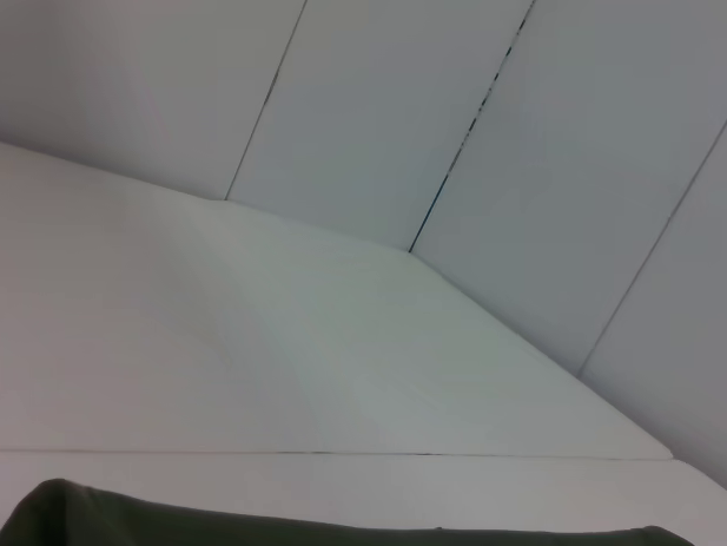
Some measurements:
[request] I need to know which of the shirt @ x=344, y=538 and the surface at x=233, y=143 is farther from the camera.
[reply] the surface at x=233, y=143
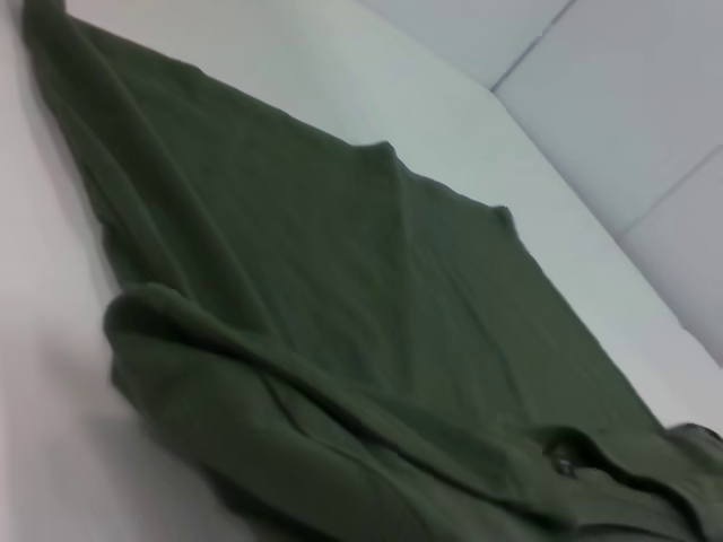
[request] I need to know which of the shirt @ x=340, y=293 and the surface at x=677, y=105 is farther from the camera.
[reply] the surface at x=677, y=105
